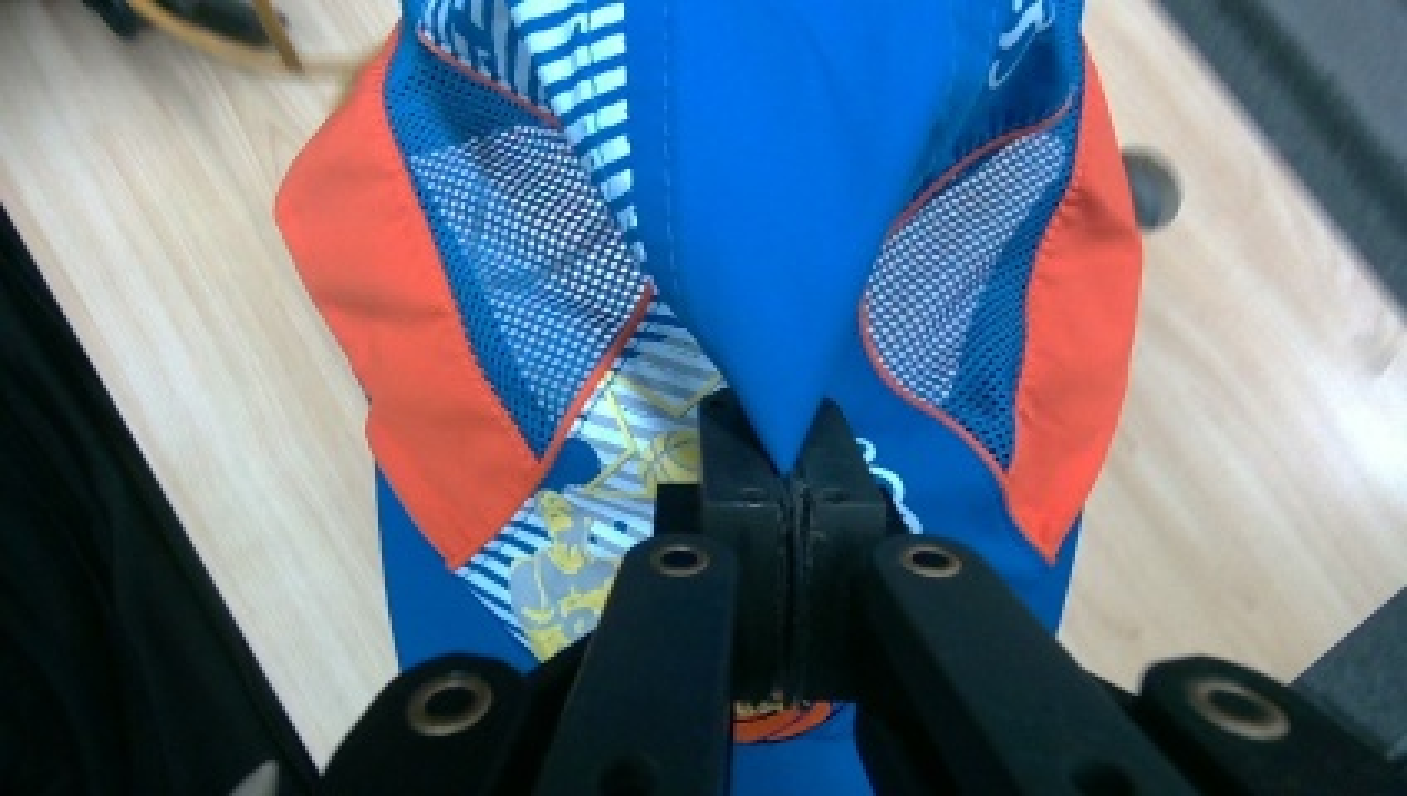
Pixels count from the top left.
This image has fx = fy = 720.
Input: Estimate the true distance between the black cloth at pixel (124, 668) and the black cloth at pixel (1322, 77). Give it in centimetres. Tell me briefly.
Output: Around 159.6 cm.
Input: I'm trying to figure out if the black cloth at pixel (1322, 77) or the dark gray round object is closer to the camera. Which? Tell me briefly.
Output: Looks like the dark gray round object.
